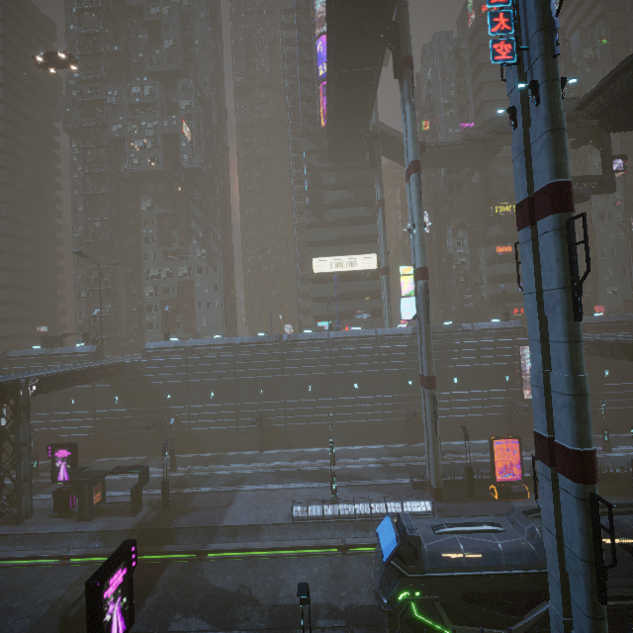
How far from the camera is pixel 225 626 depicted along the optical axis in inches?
674

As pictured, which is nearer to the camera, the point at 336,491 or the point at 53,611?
the point at 53,611

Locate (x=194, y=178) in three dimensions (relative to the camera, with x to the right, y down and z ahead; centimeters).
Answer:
(-2024, -2286, 5244)

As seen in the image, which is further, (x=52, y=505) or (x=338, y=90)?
(x=338, y=90)

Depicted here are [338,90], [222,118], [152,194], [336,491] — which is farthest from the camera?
[222,118]

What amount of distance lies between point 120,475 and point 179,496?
1019 centimetres

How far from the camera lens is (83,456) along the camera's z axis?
39781 millimetres

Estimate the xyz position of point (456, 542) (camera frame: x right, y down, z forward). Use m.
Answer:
(7.44, 12.02, 16.83)

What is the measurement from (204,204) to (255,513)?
48.0 meters

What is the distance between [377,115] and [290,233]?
39.7m

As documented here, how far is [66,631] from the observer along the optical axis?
57.1 feet

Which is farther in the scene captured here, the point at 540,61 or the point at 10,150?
the point at 10,150

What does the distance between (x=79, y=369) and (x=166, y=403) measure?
34.6ft

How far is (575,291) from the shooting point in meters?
10.4

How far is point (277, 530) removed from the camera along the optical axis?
23938mm

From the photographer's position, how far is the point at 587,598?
10406 millimetres

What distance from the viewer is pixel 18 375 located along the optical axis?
27.7 metres

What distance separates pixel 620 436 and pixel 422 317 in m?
31.7

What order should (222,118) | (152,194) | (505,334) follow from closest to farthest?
1. (505,334)
2. (152,194)
3. (222,118)

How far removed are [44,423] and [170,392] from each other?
1655 cm

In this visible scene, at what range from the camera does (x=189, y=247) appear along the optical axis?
179ft

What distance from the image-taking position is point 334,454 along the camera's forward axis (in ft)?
111

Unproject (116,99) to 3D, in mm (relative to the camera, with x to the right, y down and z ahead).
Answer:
(-33322, -36119, 52656)
